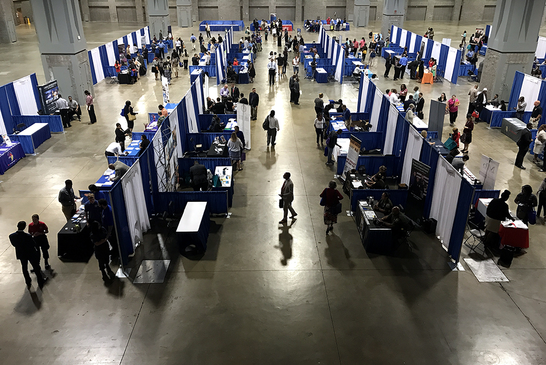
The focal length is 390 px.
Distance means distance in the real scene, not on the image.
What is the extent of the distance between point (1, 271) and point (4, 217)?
8.18 feet

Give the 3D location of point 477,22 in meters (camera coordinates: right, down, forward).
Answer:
(25.90, -20.18, 49.84)

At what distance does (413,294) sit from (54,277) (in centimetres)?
742

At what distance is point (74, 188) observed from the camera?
39.2ft

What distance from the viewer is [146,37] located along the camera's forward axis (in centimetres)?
3731

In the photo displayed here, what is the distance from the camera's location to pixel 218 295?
7805 millimetres

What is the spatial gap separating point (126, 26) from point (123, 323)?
163 feet

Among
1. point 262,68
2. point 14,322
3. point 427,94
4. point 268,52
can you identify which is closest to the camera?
point 14,322

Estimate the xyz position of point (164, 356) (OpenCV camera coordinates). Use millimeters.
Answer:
(-1803, 2880, 6512)

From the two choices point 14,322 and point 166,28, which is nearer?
point 14,322

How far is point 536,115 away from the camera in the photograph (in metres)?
15.4

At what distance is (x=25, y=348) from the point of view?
6633 millimetres

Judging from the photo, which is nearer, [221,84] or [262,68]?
[221,84]

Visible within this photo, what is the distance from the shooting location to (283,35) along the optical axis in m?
42.8

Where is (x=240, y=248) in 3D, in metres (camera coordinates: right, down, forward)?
(-0.77, 1.55, 9.27)

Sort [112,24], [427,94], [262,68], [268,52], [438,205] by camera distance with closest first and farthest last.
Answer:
1. [438,205]
2. [427,94]
3. [262,68]
4. [268,52]
5. [112,24]

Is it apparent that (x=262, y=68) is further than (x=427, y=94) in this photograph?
Yes

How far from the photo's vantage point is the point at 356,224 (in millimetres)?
10195

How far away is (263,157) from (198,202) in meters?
4.72

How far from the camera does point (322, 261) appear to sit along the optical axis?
29.1 feet

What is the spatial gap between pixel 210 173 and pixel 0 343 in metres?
6.34

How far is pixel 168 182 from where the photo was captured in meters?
10.9

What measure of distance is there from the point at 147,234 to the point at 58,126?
981 cm
